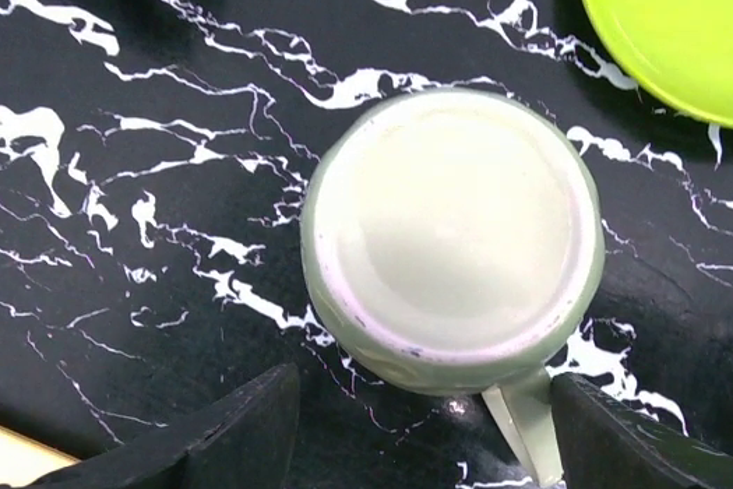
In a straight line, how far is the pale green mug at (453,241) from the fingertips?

It measures 40 mm.

